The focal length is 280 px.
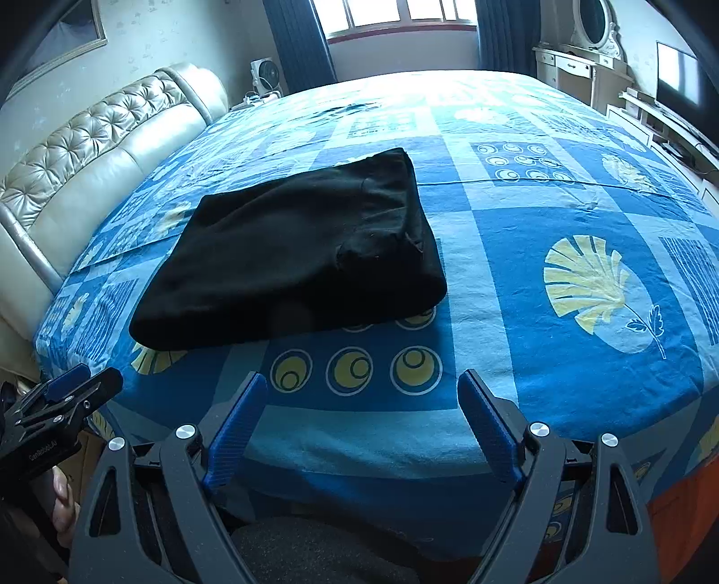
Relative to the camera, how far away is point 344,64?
2.068 m

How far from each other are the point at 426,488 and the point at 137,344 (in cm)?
31.5

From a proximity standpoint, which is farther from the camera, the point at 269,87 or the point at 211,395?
the point at 269,87

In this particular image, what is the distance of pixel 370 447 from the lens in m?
0.138

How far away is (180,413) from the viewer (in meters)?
0.171

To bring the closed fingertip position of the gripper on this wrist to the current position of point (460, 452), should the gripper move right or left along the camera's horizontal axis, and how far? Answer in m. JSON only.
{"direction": "right", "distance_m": 0.051}

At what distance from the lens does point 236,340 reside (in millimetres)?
201

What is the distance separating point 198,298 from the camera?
0.687 ft

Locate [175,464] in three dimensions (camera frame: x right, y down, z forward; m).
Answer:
(-0.051, 0.044, 0.051)

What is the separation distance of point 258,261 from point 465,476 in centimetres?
21.8

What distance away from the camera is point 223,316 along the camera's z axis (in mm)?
196

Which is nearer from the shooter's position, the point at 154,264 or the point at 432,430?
the point at 432,430

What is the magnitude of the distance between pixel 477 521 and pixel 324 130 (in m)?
0.647

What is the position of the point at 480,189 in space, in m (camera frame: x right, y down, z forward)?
(0.129, -0.123, 0.267)

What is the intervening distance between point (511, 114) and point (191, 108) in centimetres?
160.8

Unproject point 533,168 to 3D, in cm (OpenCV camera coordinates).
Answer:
(22.4, -17.4, 28.1)

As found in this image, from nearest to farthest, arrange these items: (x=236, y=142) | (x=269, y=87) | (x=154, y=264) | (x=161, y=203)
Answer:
(x=154, y=264) < (x=161, y=203) < (x=236, y=142) < (x=269, y=87)

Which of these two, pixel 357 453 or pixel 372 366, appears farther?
pixel 372 366

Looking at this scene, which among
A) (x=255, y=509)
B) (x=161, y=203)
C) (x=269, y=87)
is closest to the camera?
(x=255, y=509)

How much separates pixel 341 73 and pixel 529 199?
9.834ft

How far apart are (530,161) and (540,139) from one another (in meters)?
0.119

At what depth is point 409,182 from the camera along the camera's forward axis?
235mm

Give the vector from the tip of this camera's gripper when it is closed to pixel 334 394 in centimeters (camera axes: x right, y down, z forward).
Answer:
(-1.9, 2.1, 3.3)

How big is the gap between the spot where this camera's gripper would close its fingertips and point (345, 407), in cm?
4.0

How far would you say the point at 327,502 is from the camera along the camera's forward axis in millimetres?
124

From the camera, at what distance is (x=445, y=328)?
17.4 centimetres

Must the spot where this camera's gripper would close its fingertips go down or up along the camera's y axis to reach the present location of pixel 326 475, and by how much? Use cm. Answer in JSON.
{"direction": "down", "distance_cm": 6.3}
